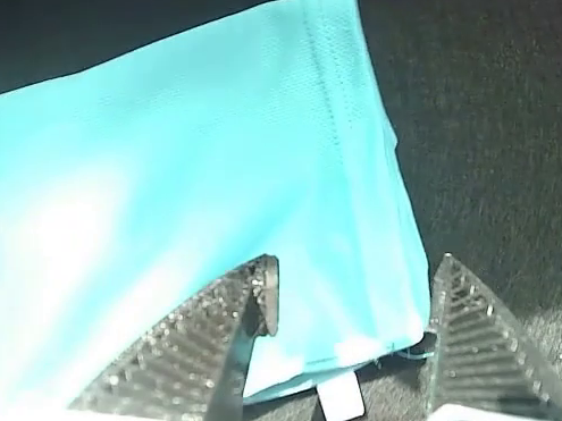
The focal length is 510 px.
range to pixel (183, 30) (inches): 8.7
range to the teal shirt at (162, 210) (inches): 8.2
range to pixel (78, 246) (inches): 8.0
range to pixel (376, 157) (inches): 8.0
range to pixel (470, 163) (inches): 8.8
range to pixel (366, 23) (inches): 9.0
